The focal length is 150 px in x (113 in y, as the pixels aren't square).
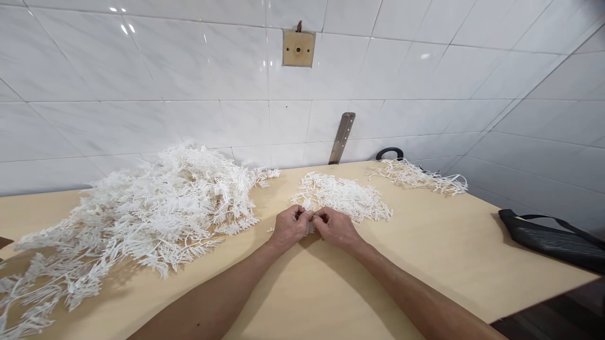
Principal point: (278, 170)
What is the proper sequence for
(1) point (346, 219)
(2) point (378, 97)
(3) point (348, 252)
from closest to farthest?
(3) point (348, 252) < (1) point (346, 219) < (2) point (378, 97)

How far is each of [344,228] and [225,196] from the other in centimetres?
30.8

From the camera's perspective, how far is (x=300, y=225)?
0.327 m

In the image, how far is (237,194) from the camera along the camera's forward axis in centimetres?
42.7

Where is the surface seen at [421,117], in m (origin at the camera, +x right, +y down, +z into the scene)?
(0.635, -0.313, 0.668)

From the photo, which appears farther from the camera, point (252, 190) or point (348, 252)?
point (252, 190)

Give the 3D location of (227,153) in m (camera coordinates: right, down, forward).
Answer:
(-0.198, -0.089, 0.573)

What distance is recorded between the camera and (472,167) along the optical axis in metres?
1.098

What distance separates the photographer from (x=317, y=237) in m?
0.368

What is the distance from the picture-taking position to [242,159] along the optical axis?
0.607 metres

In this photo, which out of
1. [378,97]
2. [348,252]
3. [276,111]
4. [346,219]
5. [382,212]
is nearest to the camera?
[348,252]

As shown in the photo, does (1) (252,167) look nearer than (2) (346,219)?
No

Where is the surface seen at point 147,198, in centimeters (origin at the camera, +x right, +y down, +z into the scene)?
(-32.7, 9.4, 37.3)

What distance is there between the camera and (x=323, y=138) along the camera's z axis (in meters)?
0.627

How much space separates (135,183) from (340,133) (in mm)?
722

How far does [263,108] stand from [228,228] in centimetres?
48.6

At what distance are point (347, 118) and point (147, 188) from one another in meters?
0.706

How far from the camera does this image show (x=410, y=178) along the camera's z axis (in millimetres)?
589

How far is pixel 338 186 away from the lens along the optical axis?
1.708 feet

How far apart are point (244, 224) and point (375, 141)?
0.734m

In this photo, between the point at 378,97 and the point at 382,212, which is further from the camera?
the point at 378,97

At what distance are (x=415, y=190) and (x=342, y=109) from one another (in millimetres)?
478

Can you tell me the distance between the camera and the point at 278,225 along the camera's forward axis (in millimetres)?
338
